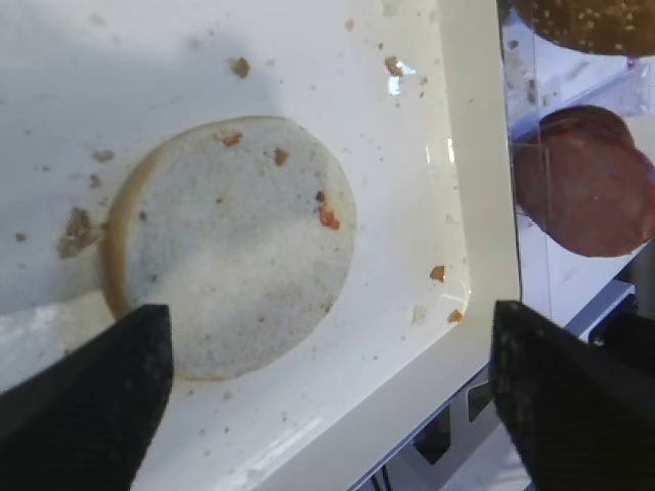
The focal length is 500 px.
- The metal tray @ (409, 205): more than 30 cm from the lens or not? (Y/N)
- N
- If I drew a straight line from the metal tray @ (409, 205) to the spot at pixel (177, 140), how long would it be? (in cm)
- approx 11.3 cm
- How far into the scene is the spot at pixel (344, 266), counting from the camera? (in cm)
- Its depth is about 21.1 cm.
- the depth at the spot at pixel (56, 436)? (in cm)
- Around 7.3 cm.
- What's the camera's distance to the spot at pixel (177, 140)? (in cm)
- 15.7 cm.
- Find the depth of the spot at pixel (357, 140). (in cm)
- 20.2 cm or so.
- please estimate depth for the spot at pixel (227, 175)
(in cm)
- Looks like 17.0 cm.
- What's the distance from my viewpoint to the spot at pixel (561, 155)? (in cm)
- That's 23.4 cm.
